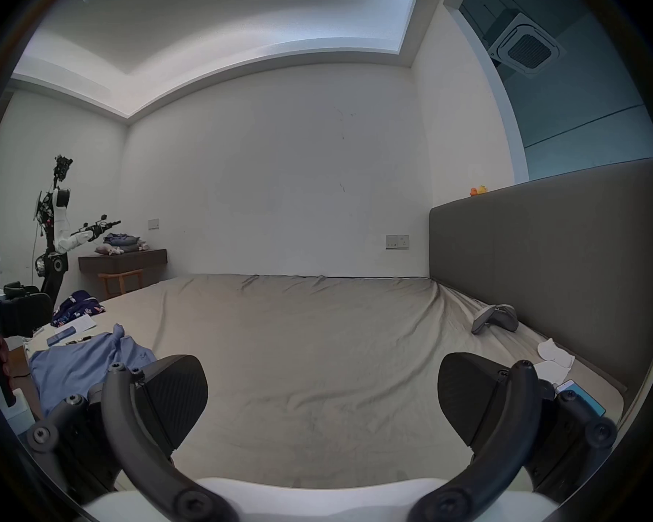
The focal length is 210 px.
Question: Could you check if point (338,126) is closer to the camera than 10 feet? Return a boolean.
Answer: True

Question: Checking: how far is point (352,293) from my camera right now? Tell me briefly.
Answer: The depth is 3.5 feet.

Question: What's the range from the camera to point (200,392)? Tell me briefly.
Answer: Maybe 0.2 feet.

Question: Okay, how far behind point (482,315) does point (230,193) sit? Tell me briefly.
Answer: Approximately 3.1 feet.

